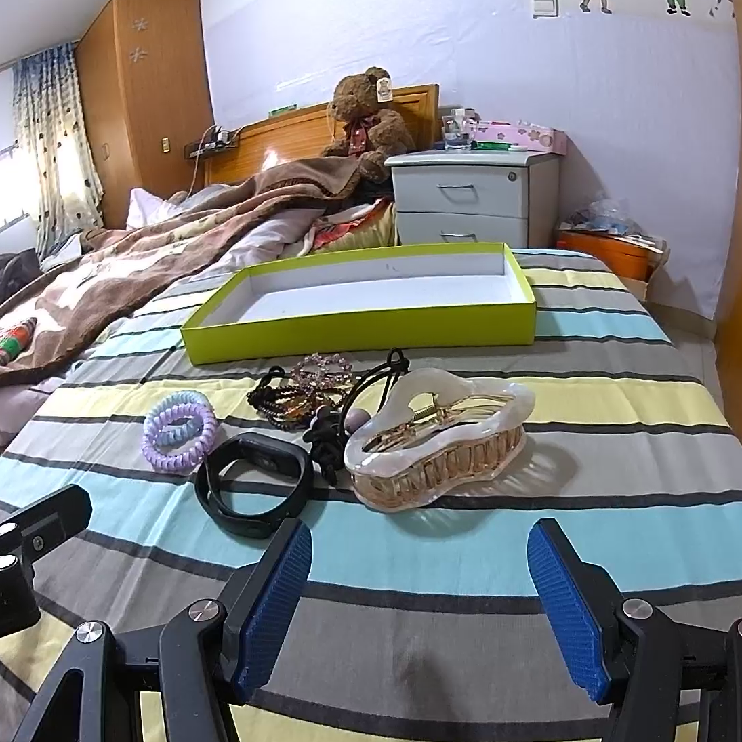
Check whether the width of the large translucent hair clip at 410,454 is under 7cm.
yes

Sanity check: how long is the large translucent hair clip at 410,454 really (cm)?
8.8cm

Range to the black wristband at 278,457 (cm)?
20.2cm

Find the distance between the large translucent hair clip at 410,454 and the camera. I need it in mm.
170mm

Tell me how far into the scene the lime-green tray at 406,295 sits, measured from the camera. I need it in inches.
14.5in

